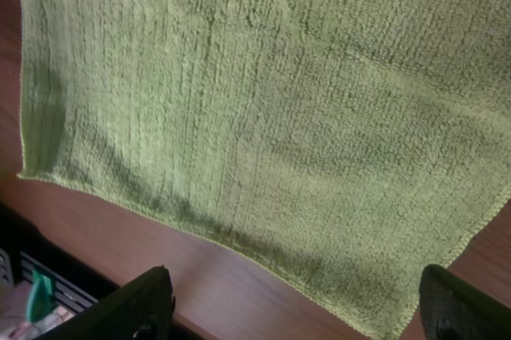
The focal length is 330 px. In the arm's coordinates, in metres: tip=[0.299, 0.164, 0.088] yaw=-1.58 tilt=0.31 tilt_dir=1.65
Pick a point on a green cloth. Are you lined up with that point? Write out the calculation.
Green cloth: at (321, 128)
Going straight down, the gripper lands at: (347, 159)
Gap right in the picture ≈ -0.015 m
Gap up in the picture ≈ 0.017 m
Picture right, in the arm's axes = (cos(yaw), sin(yaw)) = (cos(-1.58), sin(-1.58)) = (-0.009, -1.000)
Picture up, in the arm's axes = (-sin(yaw), cos(yaw)) = (1.000, -0.009)
Move = gap right * picture right + gap up * picture up = -0.015 * (-0.009, -1.000) + 0.017 * (1.000, -0.009) = (0.017, 0.015) m
Goal = tip + move = (0.299, 0.164) + (0.017, 0.015) = (0.316, 0.179) m
Distance to move = sqrt(0.017^2 + 0.015^2) = 0.023 m
Lined up (within 0.02 m)? 0.023 >= 0.02, so no
